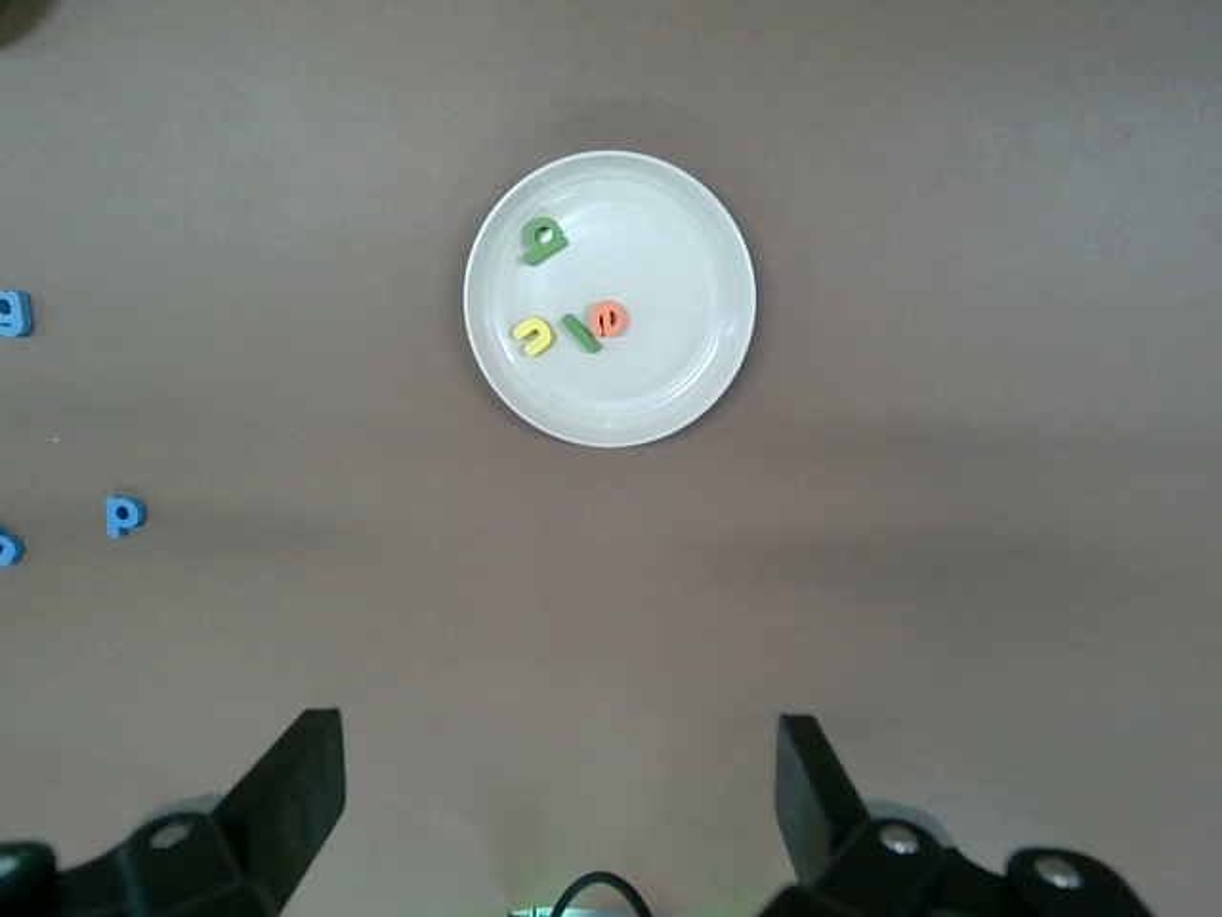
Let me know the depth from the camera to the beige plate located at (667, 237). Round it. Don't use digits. fifty-one centimetres
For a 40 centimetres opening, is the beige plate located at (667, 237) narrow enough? yes
